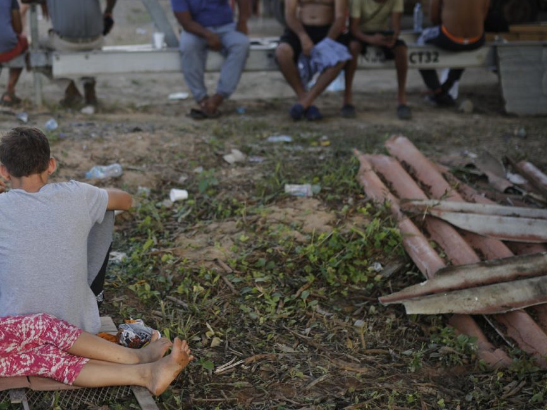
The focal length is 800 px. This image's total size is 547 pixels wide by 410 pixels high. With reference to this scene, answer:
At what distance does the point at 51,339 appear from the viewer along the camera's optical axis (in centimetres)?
291

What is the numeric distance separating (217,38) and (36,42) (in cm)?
167

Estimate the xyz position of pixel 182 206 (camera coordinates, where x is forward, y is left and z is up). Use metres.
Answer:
(5.05, 0.58, -0.01)

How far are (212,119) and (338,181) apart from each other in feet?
7.63

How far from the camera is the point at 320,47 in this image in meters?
7.37

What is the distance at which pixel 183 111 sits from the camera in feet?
24.9

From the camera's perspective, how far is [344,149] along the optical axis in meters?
6.24

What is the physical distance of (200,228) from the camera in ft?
15.4

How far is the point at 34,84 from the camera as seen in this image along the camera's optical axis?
23.8ft

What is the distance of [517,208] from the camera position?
15.1 feet

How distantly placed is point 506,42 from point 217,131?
3248 mm

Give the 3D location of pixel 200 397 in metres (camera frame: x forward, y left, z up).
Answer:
(3.19, 0.29, -0.77)

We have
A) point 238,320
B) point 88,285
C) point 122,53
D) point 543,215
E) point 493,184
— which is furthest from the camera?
point 122,53

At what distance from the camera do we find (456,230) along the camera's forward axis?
4414mm

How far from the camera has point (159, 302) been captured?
12.7 feet

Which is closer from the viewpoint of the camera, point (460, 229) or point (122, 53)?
point (460, 229)

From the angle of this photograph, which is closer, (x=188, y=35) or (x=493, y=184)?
(x=493, y=184)

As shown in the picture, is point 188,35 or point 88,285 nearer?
point 88,285

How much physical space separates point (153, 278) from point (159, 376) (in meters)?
1.09

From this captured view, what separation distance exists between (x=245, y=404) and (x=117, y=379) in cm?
53

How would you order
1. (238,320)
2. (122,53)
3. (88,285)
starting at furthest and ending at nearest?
(122,53) → (238,320) → (88,285)

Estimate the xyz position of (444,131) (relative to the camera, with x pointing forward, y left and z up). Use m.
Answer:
(7.11, -1.47, 0.64)

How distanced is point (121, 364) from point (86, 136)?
138 inches
